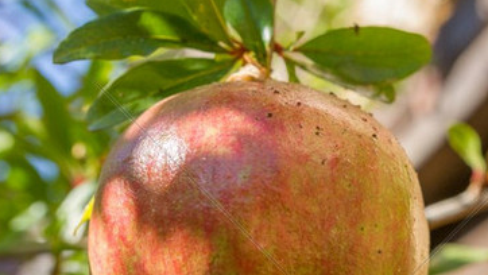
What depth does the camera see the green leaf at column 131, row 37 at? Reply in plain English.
The depth is 0.363 m.
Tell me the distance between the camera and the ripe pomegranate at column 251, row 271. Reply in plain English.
Maybe 0.300 m.
